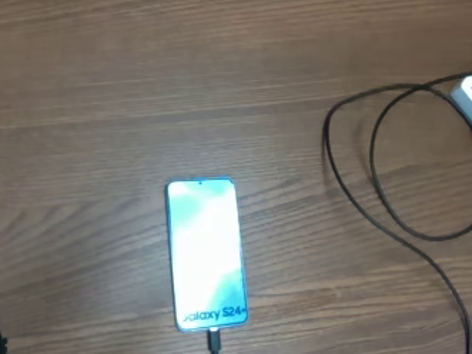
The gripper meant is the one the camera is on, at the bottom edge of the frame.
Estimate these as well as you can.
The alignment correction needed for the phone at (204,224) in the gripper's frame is 2.7 cm left and 19.2 cm down.
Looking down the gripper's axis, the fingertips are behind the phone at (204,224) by 36.0 cm.
